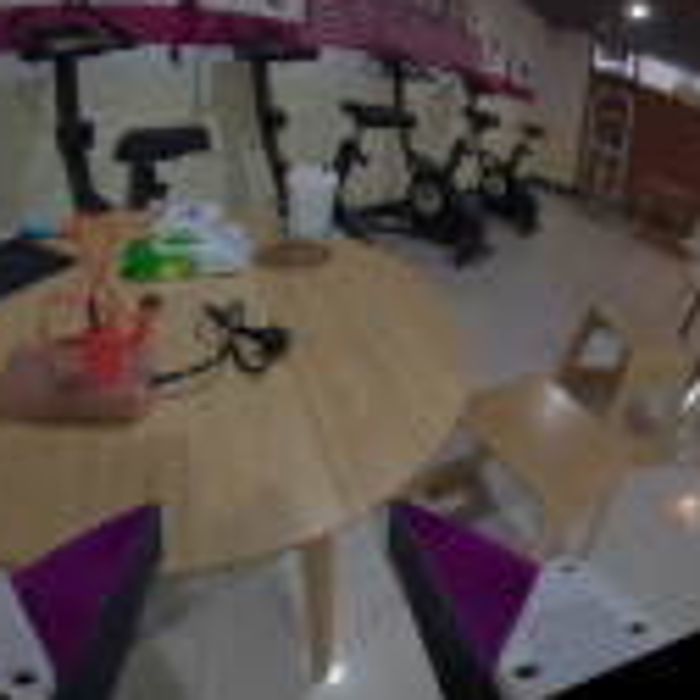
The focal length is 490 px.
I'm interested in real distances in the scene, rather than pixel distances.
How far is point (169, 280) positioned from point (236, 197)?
2.338 m

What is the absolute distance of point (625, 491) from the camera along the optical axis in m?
1.472

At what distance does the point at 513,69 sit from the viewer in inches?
205.26

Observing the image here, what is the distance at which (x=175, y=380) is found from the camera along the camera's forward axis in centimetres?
46.1

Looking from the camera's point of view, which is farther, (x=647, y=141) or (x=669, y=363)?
(x=647, y=141)

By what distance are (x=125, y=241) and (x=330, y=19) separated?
9.174 ft

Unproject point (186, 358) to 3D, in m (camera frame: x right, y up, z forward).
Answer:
(-0.181, -0.010, 0.520)

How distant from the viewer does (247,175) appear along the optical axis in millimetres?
2811

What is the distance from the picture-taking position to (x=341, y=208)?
2.295 metres

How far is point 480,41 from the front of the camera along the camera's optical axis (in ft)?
14.195

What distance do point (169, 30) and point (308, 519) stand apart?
2508 millimetres

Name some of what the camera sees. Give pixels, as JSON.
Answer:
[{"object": "dark cable", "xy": [269, 341]}]

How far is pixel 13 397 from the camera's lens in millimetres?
373

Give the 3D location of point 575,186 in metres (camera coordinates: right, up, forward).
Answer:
(3.688, 2.522, 6.865)

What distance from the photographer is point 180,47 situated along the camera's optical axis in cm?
204.9

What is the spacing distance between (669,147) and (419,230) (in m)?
5.239

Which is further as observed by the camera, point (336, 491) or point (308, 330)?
point (308, 330)

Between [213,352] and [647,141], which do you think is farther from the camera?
[647,141]
